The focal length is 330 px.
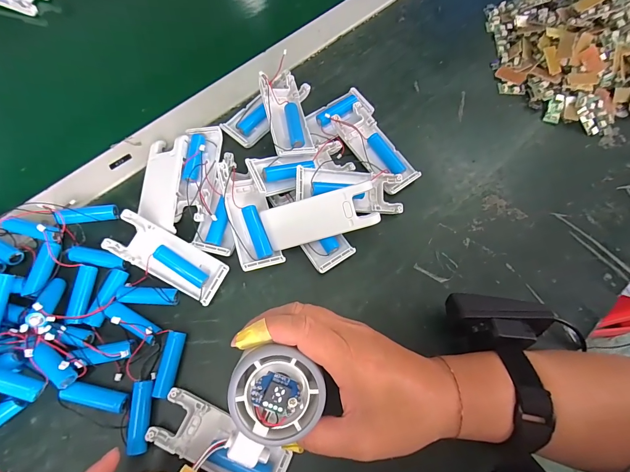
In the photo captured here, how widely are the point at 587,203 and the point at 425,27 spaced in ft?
0.94

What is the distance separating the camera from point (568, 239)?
32.0 cm

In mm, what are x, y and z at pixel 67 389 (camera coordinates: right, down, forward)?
(-191, 119, 253)

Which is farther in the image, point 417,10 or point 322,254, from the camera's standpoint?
point 417,10

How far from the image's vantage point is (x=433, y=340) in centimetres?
28.3

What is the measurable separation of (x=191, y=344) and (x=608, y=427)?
0.30 metres

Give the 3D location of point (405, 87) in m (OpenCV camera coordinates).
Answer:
(0.107, -0.175, 0.387)

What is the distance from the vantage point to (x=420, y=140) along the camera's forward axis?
357mm

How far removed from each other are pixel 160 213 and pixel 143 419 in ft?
0.56

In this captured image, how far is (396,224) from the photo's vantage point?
0.32 meters

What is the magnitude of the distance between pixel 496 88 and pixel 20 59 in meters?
0.69

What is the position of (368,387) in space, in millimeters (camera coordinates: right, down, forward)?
(32, 90, 195)

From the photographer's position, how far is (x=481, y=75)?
395mm

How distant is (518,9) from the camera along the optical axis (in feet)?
1.37

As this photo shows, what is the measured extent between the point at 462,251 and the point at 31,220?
411 mm

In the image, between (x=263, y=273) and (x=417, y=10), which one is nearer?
(x=263, y=273)

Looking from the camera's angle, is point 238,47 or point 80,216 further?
point 238,47

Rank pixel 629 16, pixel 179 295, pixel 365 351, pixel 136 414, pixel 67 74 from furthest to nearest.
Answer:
pixel 67 74 > pixel 629 16 > pixel 179 295 > pixel 136 414 > pixel 365 351

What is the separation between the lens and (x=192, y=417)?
0.850ft

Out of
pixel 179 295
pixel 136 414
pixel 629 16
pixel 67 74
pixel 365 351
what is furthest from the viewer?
pixel 67 74

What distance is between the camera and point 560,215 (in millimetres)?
329

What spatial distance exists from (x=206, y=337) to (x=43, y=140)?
0.54m

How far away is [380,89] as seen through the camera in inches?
15.09
